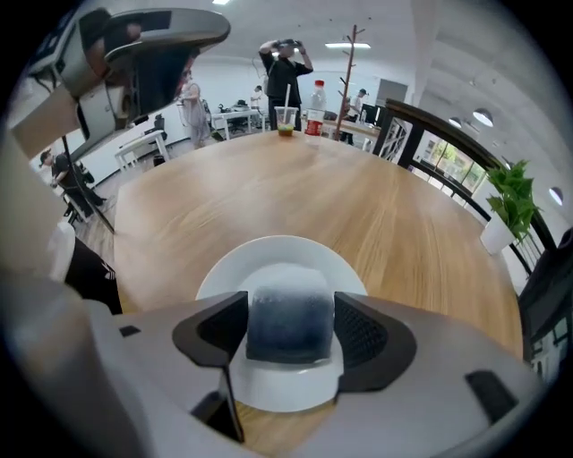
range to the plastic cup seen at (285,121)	0.468 metres.
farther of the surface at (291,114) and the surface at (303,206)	The surface at (291,114).
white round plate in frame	True.
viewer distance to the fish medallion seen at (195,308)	Not in view.
